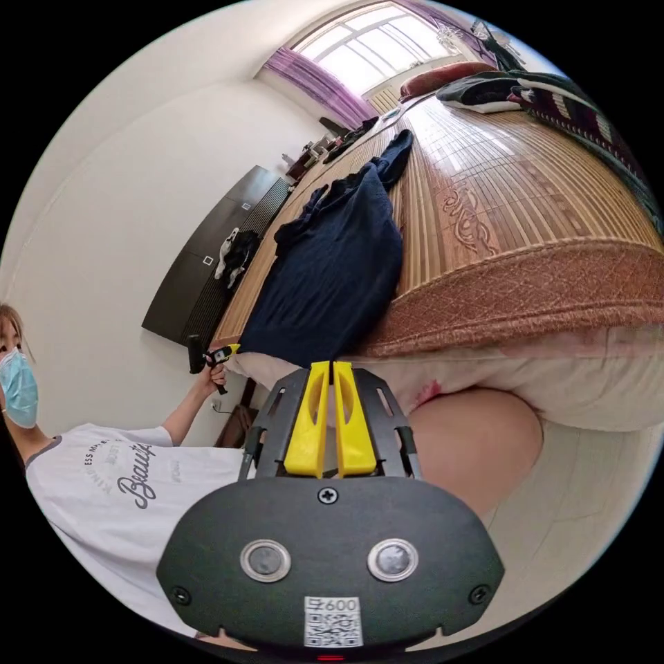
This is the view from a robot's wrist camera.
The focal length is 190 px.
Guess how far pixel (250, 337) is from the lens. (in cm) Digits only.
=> 54.7
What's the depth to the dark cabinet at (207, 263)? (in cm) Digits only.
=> 152.3
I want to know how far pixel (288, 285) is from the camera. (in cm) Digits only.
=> 46.7
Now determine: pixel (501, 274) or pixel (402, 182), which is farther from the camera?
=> pixel (402, 182)
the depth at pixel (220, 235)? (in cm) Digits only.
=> 159.7
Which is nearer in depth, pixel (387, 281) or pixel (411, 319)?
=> pixel (411, 319)
